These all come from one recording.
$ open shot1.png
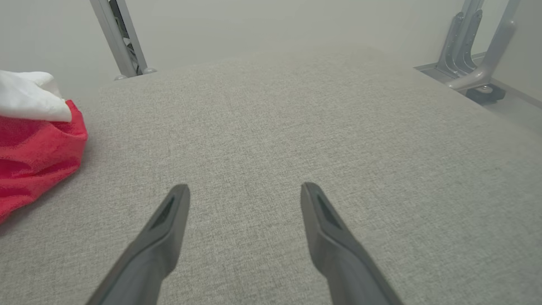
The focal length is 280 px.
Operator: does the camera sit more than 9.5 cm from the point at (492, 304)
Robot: yes
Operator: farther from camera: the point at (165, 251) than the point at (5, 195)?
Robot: no
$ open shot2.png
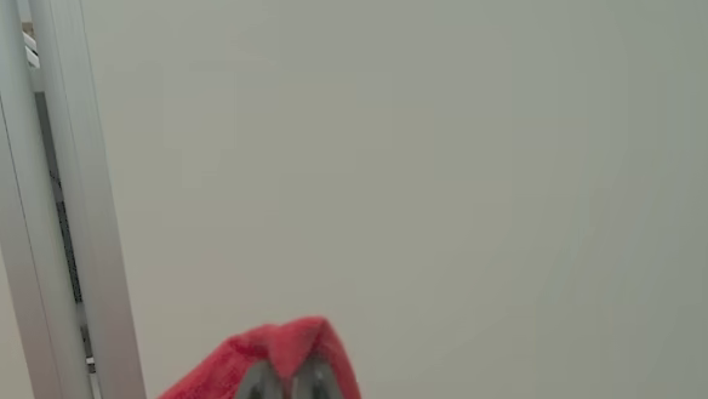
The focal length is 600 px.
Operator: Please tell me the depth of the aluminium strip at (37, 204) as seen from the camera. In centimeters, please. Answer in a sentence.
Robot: From the viewpoint of this photo, the aluminium strip at (37, 204) is 35.7 cm away.
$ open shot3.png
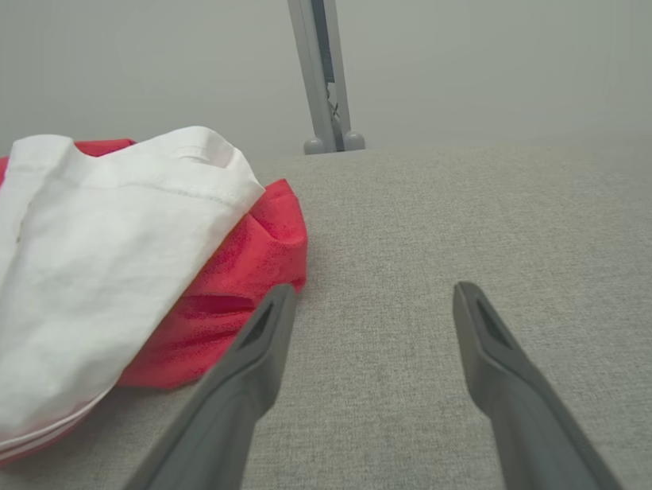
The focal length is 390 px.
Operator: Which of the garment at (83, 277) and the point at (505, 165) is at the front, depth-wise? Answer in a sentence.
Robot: Looking at the garment at (83, 277) and the point at (505, 165), what sits nearer the lens is the garment at (83, 277).
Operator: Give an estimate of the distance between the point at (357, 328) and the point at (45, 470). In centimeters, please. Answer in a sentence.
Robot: Measured in 3D, the distance from the point at (357, 328) to the point at (45, 470) is 14.8 cm.
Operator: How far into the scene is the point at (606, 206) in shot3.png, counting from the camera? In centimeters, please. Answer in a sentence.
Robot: From where the picture was taken, the point at (606, 206) in shot3.png is about 25.6 cm away.
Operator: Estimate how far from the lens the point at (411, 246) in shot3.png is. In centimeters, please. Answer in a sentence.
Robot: The depth of the point at (411, 246) in shot3.png is 24.7 cm.
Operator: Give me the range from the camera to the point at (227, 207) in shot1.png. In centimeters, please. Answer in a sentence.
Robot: The point at (227, 207) in shot1.png sits 17.8 cm from the camera.
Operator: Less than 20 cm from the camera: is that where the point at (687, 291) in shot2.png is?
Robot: no
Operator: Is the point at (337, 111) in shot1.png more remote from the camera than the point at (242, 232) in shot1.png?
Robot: yes
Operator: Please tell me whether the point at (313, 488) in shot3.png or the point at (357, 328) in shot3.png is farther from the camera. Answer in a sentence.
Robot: Of the point at (313, 488) in shot3.png and the point at (357, 328) in shot3.png, the camera is farther from the point at (357, 328) in shot3.png.
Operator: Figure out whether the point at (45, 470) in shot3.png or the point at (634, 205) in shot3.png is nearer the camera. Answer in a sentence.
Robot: Looking at the point at (634, 205) in shot3.png and the point at (45, 470) in shot3.png, the camera sits closer to the point at (45, 470) in shot3.png.
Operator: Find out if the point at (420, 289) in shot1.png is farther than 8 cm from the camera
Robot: yes
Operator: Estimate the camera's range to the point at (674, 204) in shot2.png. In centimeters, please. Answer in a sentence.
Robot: The point at (674, 204) in shot2.png has a depth from the camera of 42.4 cm.
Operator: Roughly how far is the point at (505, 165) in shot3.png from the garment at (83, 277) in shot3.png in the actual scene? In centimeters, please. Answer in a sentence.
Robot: The Euclidean distance from the point at (505, 165) in shot3.png to the garment at (83, 277) in shot3.png measures 30.7 cm.
